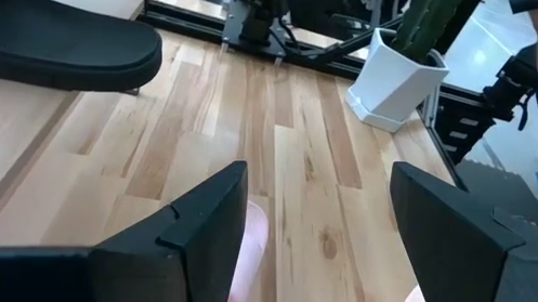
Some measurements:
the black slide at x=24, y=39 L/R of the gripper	Left.
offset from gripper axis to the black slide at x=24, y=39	20.5cm to the left; 2.4cm up.
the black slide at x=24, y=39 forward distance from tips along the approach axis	15.7cm.
